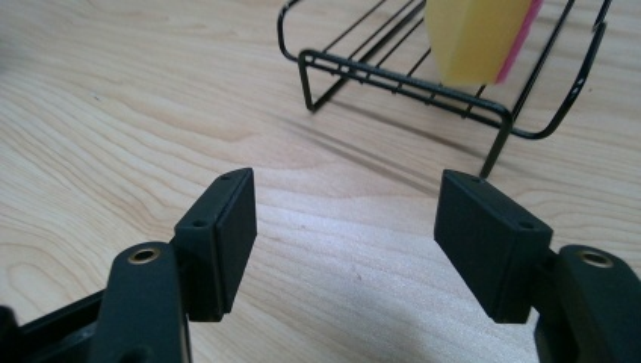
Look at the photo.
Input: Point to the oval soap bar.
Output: not visible
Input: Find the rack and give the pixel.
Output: (x=393, y=74)
